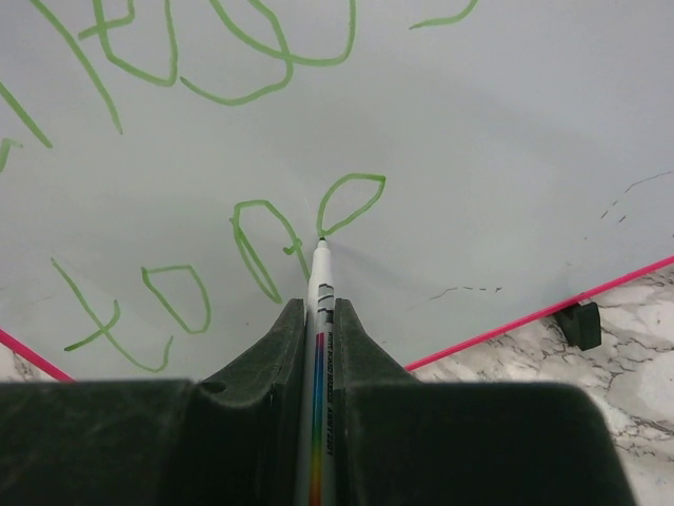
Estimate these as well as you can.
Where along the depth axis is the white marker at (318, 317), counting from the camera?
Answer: 5.4 in
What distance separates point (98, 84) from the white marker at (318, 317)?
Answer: 4.3 in
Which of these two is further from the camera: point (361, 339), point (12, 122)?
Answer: point (12, 122)
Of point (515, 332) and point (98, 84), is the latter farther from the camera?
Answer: no
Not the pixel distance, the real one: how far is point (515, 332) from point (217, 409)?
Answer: 10.7 in
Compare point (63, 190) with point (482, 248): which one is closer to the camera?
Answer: point (63, 190)
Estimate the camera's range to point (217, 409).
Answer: 1.7 in
